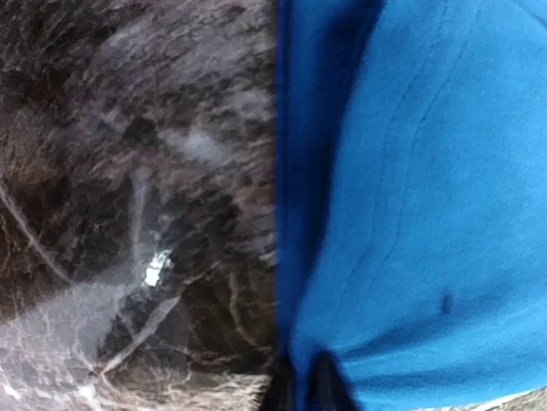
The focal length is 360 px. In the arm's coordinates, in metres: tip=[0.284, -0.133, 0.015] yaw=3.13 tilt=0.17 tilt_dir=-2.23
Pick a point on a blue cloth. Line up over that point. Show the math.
Blue cloth: pixel (461, 69)
Spot straight below the gripper: (305, 368)
Error right in the picture ≈ 0.037 m
Error up in the picture ≈ 0.079 m
Picture right, in the arm's axes = (cos(yaw), sin(yaw)) = (cos(3.13), sin(3.13)) = (-1.000, 0.012)
Picture up, in the arm's axes = (-sin(yaw), cos(yaw)) = (-0.012, -1.000)
Move = error right × picture right + error up × picture up = 0.037 × (-1.000, 0.012) + 0.079 × (-0.012, -1.000) = (-0.038, -0.079) m
New position = tip + move = (0.284, -0.133) + (-0.038, -0.079) = (0.246, -0.212) m
Length of the move = √((-0.038)² + (-0.079)²) = 0.088 m
Lined up to begin with (within 0.02 m)? 0.088 ≥ 0.02, so no
